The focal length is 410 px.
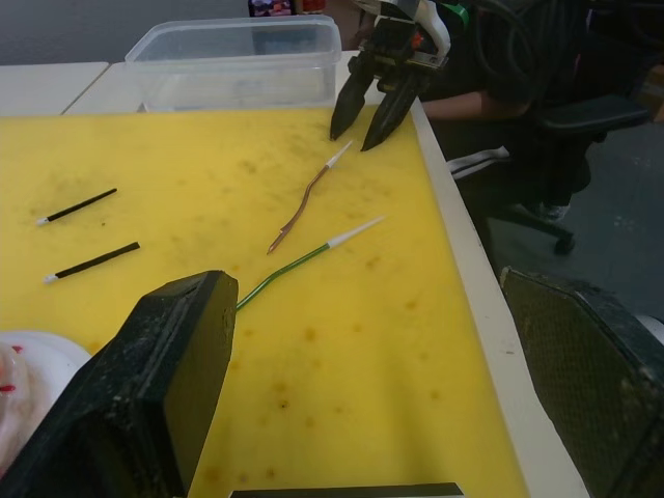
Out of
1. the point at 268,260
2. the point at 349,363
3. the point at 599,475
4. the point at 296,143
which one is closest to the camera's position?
the point at 599,475

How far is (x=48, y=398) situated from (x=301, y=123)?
0.281 m

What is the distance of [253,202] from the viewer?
282 mm

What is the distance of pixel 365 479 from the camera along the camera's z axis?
15.3 centimetres

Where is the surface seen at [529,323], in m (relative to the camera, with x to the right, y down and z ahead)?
(0.044, 0.016, 0.087)

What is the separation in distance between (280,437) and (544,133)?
0.894 meters

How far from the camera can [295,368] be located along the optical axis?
18.8 cm

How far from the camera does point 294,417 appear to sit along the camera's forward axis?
6.73 inches

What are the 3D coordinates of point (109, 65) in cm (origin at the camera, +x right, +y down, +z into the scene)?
(-29.7, -25.2, 55.6)

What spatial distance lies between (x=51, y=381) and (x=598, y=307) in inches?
7.47

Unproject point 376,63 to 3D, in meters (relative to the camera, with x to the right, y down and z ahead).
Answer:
(0.042, -0.157, 0.343)

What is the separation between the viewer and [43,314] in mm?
214

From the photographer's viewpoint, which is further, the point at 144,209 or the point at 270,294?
the point at 144,209

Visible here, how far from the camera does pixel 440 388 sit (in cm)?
17.9

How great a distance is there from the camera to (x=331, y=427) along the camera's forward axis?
6.60 inches

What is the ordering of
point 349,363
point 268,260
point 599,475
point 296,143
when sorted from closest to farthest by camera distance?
point 599,475
point 349,363
point 268,260
point 296,143

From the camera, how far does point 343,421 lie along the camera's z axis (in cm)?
16.9

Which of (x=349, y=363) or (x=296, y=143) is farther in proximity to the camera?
(x=296, y=143)

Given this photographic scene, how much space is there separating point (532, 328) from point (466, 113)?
33.12 inches

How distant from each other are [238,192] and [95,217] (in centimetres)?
9.6

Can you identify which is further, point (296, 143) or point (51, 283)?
point (296, 143)

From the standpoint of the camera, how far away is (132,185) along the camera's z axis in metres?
0.302

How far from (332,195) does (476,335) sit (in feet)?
0.448
